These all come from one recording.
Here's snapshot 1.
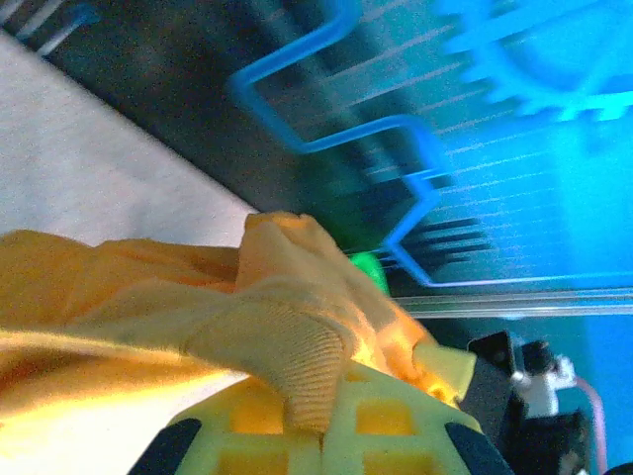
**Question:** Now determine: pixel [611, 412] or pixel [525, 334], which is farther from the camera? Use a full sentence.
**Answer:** Between pixel [525, 334] and pixel [611, 412], the one that lies farther from the camera is pixel [525, 334].

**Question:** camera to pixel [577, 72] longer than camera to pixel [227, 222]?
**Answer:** No.

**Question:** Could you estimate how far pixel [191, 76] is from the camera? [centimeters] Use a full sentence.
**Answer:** Relative to the camera, pixel [191, 76] sits at a depth of 38 cm.

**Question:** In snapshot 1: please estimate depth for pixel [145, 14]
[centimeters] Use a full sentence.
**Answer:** The z-distance from the camera to pixel [145, 14] is 32 cm.

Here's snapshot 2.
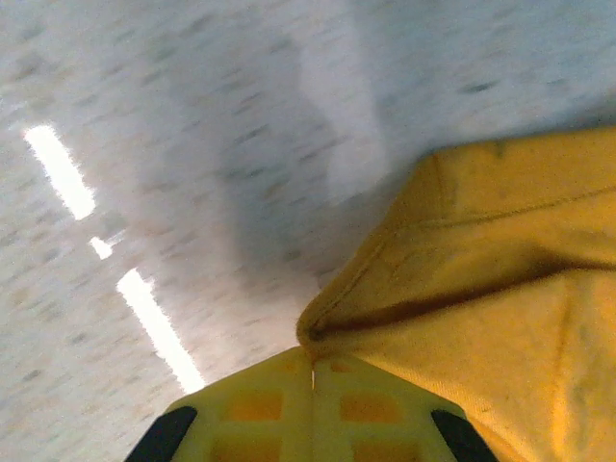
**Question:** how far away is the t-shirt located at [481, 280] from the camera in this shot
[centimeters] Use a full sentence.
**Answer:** Relative to the camera, the t-shirt located at [481, 280] sits at a depth of 11 cm.

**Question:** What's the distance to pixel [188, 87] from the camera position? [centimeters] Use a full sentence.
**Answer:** Looking through the camera, pixel [188, 87] is about 9 cm away.

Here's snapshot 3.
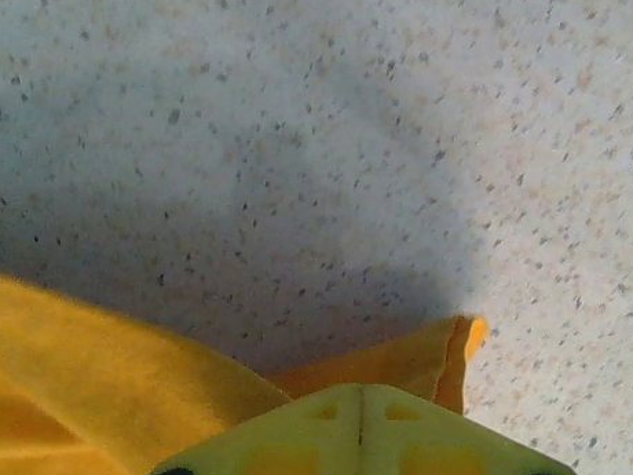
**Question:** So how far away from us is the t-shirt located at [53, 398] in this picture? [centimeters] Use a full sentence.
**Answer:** In camera coordinates, the t-shirt located at [53, 398] has a depth of 18 cm.

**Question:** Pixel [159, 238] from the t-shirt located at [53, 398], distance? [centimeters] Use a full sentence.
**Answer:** Going straight from pixel [159, 238] to the t-shirt located at [53, 398] covers 6 cm.

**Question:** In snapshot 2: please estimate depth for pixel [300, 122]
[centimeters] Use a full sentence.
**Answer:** The camera sees pixel [300, 122] at a depth of 9 cm.

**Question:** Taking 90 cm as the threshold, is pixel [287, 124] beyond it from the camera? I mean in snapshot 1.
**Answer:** No.

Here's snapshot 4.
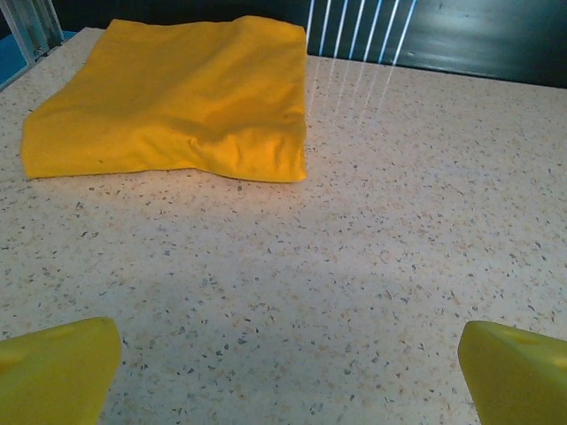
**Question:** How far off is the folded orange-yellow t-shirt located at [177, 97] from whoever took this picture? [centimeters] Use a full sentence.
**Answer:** The depth at the folded orange-yellow t-shirt located at [177, 97] is 24 cm.

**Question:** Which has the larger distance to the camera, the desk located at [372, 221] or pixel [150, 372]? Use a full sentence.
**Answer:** Of the desk located at [372, 221] and pixel [150, 372], the one sitting further away is the desk located at [372, 221].

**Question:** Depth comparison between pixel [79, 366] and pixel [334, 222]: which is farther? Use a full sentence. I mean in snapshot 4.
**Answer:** From the camera's viewpoint, the farther of pixel [79, 366] and pixel [334, 222] is pixel [334, 222].

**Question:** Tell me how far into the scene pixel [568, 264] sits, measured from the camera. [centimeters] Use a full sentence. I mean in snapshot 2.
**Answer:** In camera coordinates, pixel [568, 264] has a depth of 12 cm.

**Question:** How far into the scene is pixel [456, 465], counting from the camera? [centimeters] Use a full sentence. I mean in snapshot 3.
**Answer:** Pixel [456, 465] sits 7 cm from the camera.

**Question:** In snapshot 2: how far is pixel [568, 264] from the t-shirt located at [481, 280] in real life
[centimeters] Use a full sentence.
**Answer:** The distance from the t-shirt located at [481, 280] to pixel [568, 264] is 3 cm.

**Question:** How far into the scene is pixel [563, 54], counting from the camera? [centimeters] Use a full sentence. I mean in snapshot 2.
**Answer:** The camera sees pixel [563, 54] at a depth of 10 cm.

